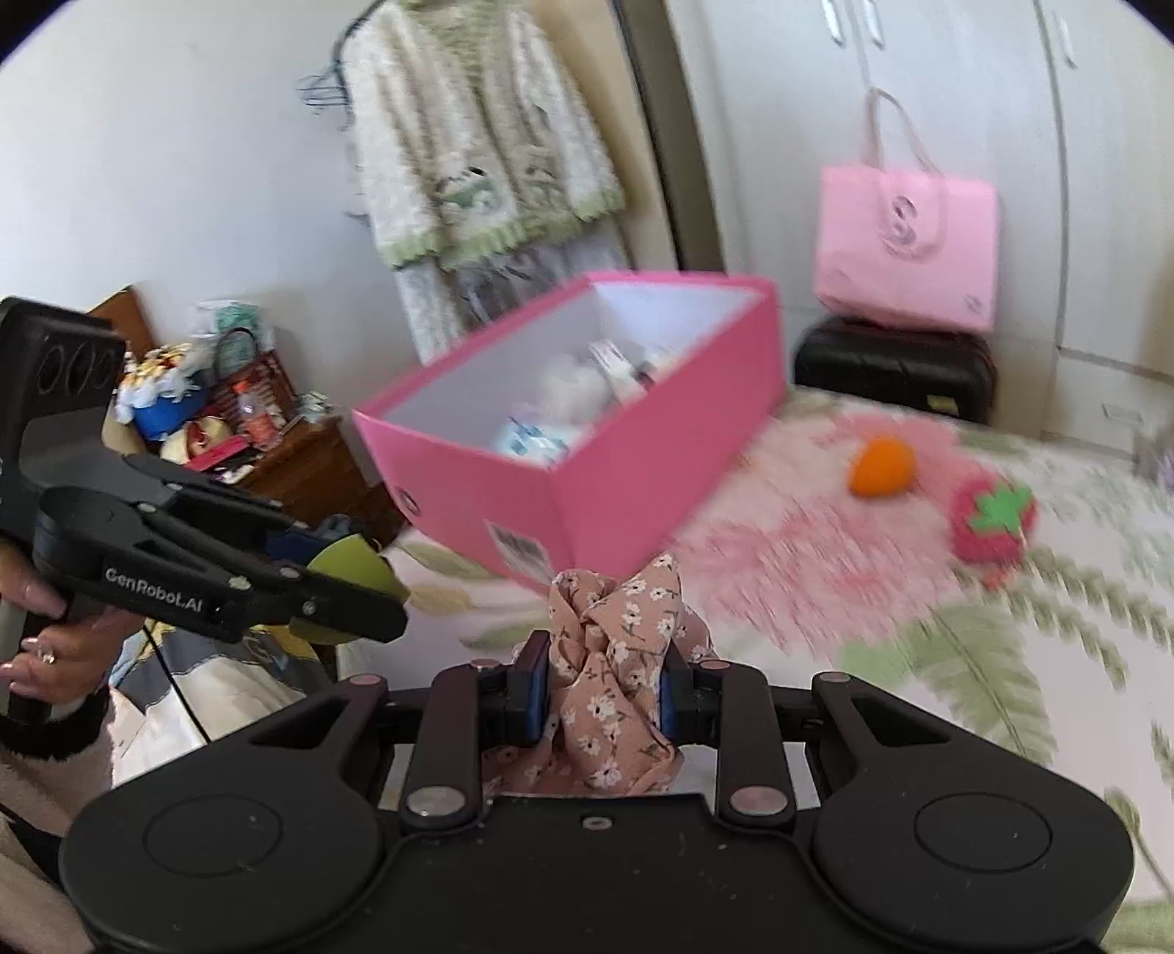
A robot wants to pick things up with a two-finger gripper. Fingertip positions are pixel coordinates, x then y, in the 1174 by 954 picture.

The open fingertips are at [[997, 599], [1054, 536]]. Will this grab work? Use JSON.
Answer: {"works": false, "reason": "slips"}

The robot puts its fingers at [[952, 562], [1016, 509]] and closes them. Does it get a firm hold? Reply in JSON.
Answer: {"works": true}

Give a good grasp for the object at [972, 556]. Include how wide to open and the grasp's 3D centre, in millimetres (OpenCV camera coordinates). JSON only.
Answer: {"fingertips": [[933, 514], [1040, 554]], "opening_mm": 78, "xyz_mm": [242, 9, 274]}

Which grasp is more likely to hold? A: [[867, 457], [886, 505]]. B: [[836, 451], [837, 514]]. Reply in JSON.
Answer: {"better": "A", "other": "misses"}

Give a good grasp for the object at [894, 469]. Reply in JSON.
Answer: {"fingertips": [[825, 487], [927, 465]]}

